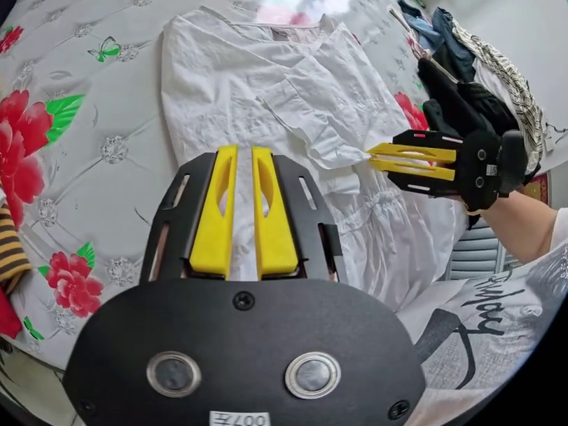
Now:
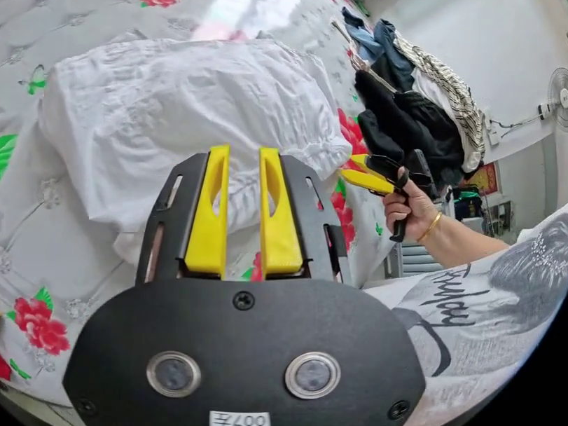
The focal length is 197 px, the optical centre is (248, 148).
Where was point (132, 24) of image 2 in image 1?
[200, 4]
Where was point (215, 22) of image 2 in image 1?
[276, 5]
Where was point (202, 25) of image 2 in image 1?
[264, 7]
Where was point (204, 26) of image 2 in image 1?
[267, 8]
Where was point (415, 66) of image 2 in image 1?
[476, 57]
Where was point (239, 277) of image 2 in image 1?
hidden
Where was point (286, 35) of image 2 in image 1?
[347, 20]
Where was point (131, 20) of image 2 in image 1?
[197, 1]
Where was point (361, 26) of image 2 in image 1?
[419, 16]
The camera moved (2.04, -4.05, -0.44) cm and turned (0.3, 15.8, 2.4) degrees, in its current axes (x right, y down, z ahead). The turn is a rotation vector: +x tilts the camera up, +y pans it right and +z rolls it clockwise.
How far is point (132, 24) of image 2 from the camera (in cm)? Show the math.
Same point in image 1: (200, 4)
Lens distortion: too large to triangulate
Estimated depth ≈ 26.9 cm
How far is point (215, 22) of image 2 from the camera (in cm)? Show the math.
Same point in image 1: (276, 5)
Lens distortion: too large to triangulate
Estimated depth ≈ 36.9 cm
